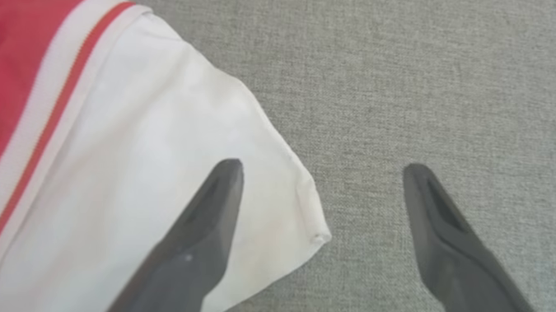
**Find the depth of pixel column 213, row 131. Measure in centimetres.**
14.3 centimetres from the camera.

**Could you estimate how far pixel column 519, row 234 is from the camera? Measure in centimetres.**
15.5 centimetres or so.

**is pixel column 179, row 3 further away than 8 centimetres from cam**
Yes

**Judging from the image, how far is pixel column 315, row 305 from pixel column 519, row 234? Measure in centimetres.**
I get 8.5 centimetres.

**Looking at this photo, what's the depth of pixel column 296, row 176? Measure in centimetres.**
Roughly 14.6 centimetres from the viewpoint.

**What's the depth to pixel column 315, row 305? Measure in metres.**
Somewhere near 0.143 metres.

